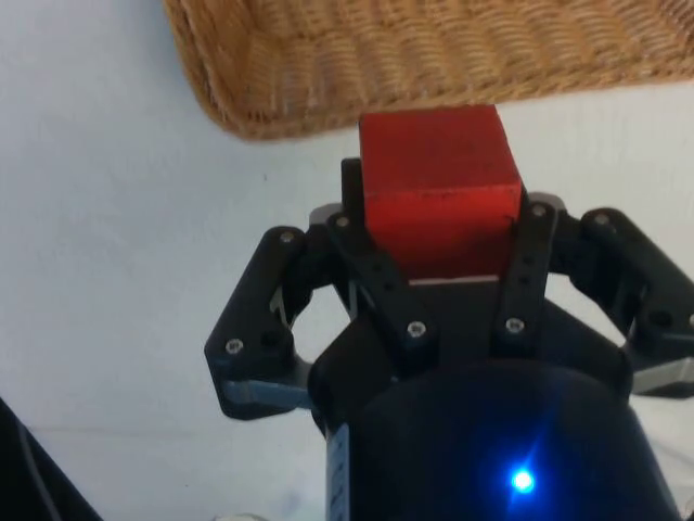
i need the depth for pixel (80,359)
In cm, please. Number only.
58.8
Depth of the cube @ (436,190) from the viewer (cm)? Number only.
17.1
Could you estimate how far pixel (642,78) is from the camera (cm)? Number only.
35.4
